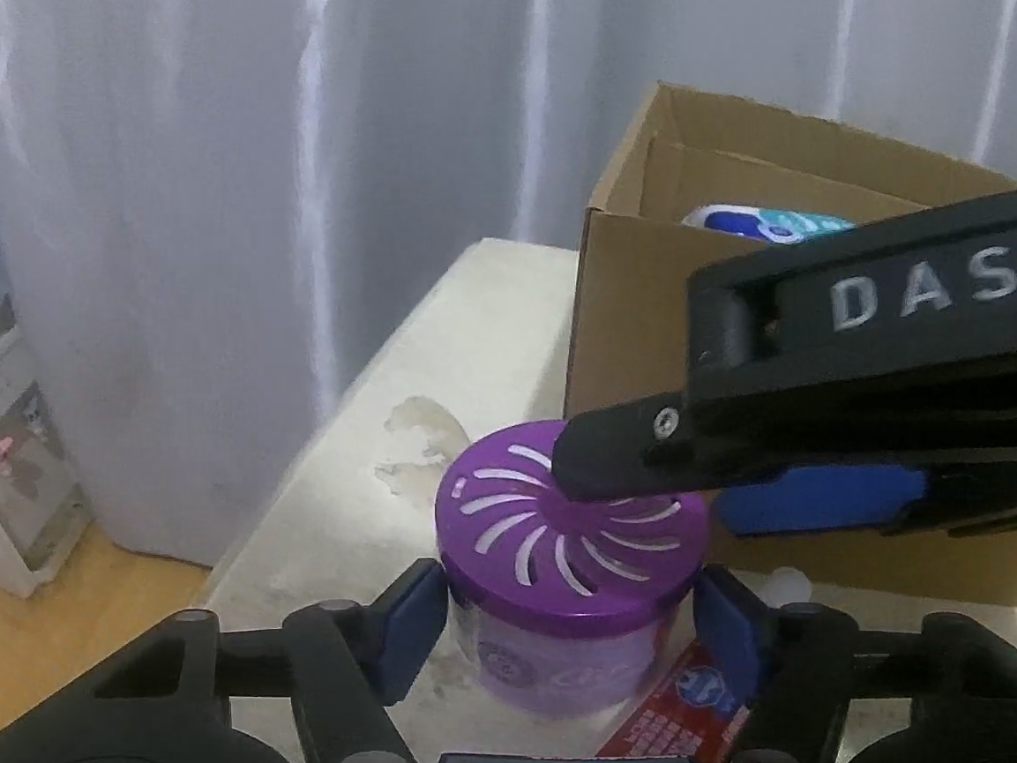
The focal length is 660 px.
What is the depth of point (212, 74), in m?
0.395
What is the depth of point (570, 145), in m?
0.479
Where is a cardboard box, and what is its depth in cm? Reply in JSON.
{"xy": [692, 148], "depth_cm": 33.3}
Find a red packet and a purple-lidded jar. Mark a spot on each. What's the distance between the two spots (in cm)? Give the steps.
Red packet: at (688, 714), depth ≈ 14.9 cm
Purple-lidded jar: at (565, 594), depth ≈ 12.1 cm
Difference across the image ≈ 4.9 cm
Depth difference = 14.9 - 12.1 = 2.8 cm
Distance = sqrt(difference across the image^2 + depth difference^2) = sqrt(4.9^2 + 2.8^2) = 5.6 cm
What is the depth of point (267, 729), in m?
0.150
